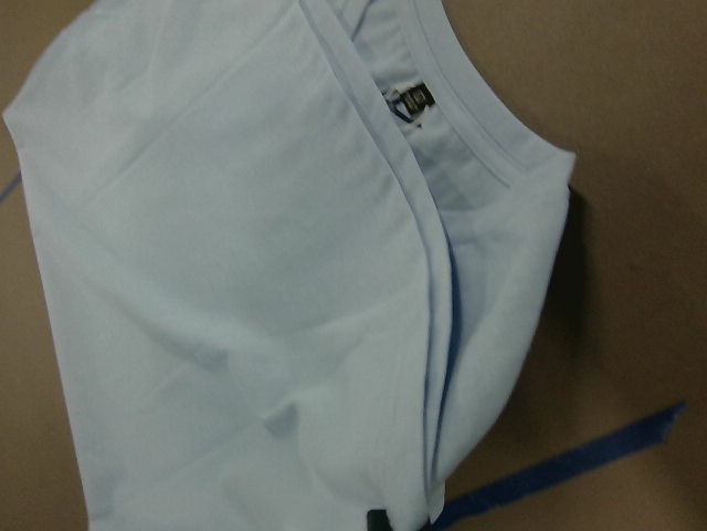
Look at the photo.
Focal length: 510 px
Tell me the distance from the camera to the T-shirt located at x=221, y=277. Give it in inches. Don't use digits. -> Twelve inches
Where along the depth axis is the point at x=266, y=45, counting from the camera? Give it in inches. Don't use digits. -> Twelve inches
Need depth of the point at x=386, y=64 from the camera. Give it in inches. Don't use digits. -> Eleven inches
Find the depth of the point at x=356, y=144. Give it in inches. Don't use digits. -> Ten inches
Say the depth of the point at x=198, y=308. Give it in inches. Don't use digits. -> Thirteen inches
